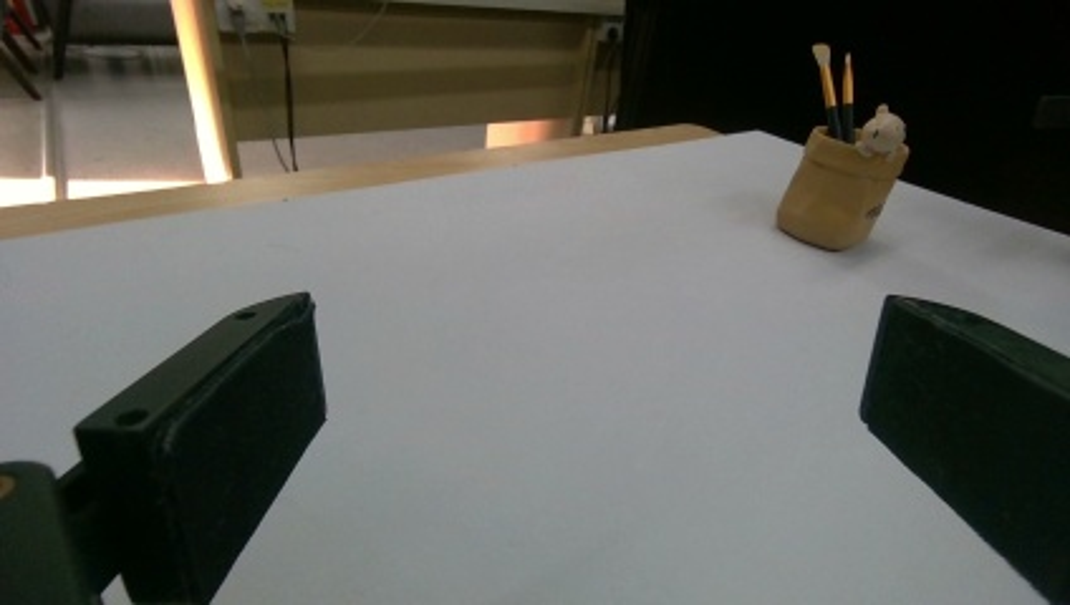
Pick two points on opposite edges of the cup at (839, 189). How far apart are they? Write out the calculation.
Real size ≈ 7.4 cm
Opposite edges: (815, 246), (857, 149)
Size in pixels = sqrt((857 - 815)^2 + (246 - 149)^2) = 106 px
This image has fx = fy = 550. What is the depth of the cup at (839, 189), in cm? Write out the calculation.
Distance = focal length * real size / size in pixels = 550 * 7.4 / 106 = 38.4 cm
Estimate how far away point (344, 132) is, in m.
1.535
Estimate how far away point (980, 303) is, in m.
0.370
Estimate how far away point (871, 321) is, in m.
0.333
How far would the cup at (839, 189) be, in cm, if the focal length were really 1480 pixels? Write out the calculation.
Distance = focal length * real size / size in pixels = 1480 * 7.4 / 106 = 103.3 cm
